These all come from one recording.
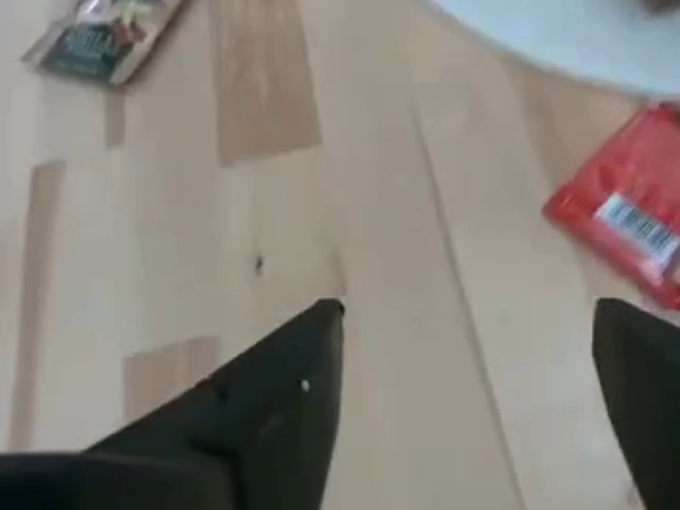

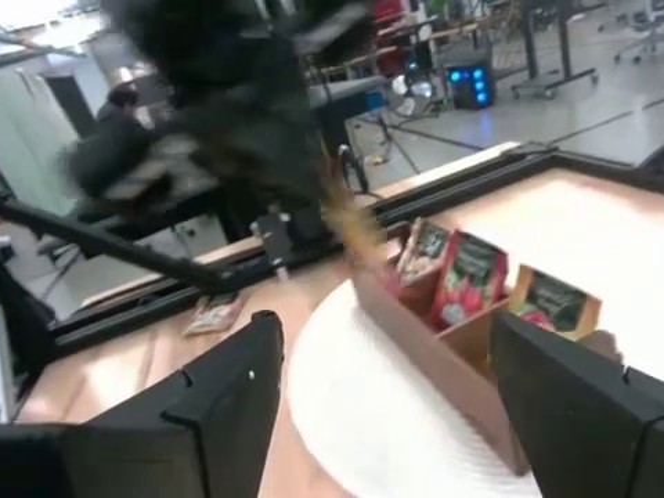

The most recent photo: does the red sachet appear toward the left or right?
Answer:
right
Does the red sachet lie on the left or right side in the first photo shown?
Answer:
right
